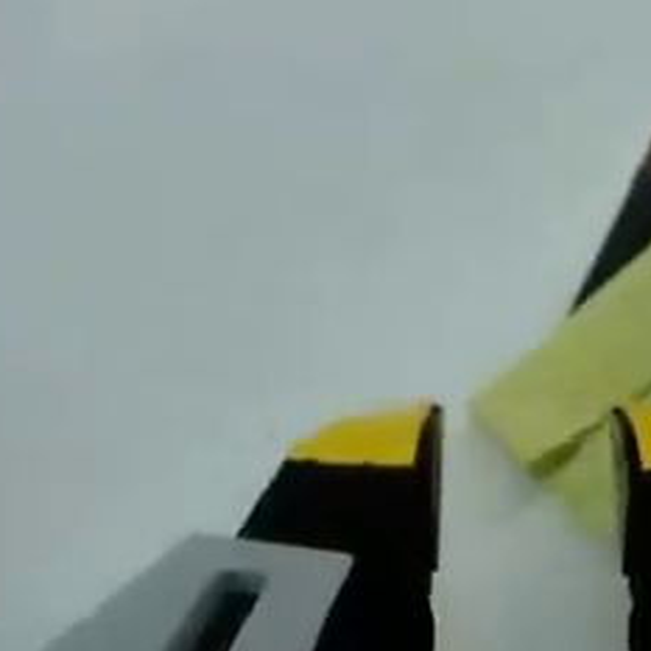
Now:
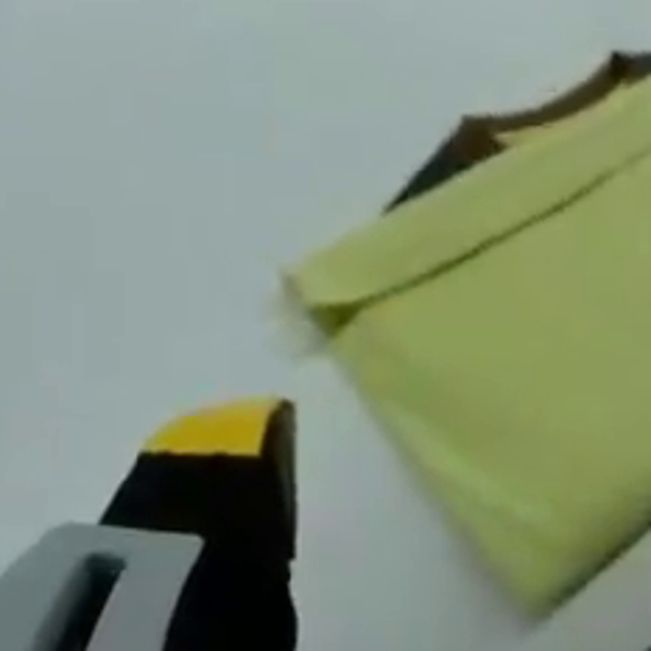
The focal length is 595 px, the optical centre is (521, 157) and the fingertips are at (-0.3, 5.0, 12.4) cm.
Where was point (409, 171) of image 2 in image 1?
[607, 221]
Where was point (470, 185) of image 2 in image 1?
out of view
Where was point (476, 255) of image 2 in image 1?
out of view
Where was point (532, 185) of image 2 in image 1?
out of view
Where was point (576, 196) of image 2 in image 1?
out of view
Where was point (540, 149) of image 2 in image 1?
out of view
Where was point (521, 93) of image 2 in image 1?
out of view
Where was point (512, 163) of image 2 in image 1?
out of view
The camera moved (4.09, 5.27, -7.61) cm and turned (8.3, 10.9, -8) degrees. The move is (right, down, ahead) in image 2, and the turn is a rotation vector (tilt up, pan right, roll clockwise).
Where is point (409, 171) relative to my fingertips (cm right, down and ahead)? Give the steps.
Match in image 1: (607, 221)
Lens distortion: small
Corrected for the turn = (607, 221) rotated by (-8.3, -10.9, 8) degrees = (478, 313)
Disparity in y = 313 - 171 = 142 px
Pixels from centre = 313 - 157 = 156 px
Depth = (focal length * move down - pixels from centre * move ahead) / disparity = (595 * 5.27 - 156 * (-7.61)) / 142 = (3135.65 - (-1187.16)) / 142 = 4322.81 / 142 = 30.4 cm
Right of the camera = (x - centre x) * depth / focal length = (409 - 521) * 30.4 / 595 = -5.7 cm
Down from the camera = (y - centre y) * depth / focal length = (171 - 157) * 30.4 / 595 = 0.7 cm
Offset = (right, down, depth) - fingertips = (-5.7, 0.7, 30.4) - (-0.3, 5.0, 12.4) = (-5.4, -4.3, 18.0) cm
If I closed now, would that point be between the fingertips? no
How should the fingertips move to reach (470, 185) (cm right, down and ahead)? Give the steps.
Match in image 1: out of view, so can't triangulate
Depth ~ 29.2 cm
Right of the camera = (x - centre x) * depth / focal length = (470 - 521) * 29.2 / 595 = -2.5 cm
Down from the camera = (y - centre y) * depth / focal length = (185 - 157) * 29.2 / 595 = 1.4 cm
Offset = (right, down, depth) - fingertips = (-2.5, 1.4, 29.2) - (-0.3, 5.0, 12.4) = (-2.2, -3.6, 16.8) cm
If I closed now, would that point be between the fingertips? no
